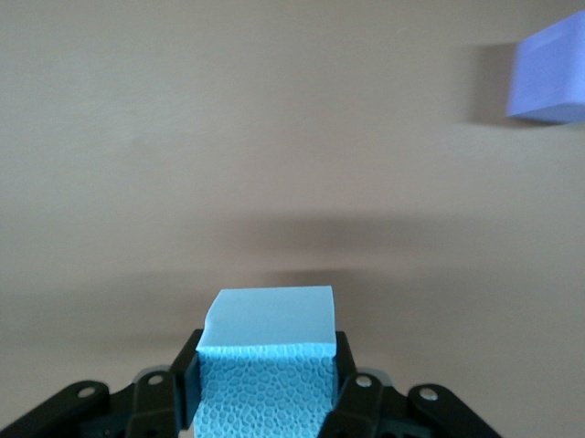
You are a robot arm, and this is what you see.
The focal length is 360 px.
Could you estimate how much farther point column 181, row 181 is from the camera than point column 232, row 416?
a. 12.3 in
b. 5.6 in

b.

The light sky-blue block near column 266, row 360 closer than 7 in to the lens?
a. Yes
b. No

a.

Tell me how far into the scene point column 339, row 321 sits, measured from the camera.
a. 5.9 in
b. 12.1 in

b.

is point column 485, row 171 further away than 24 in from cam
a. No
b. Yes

a.

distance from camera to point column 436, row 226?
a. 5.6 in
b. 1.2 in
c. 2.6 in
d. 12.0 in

d.

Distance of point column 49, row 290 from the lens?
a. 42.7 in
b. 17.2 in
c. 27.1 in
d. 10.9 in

d.

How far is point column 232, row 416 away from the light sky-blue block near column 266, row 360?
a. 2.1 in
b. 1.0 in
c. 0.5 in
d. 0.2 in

b.

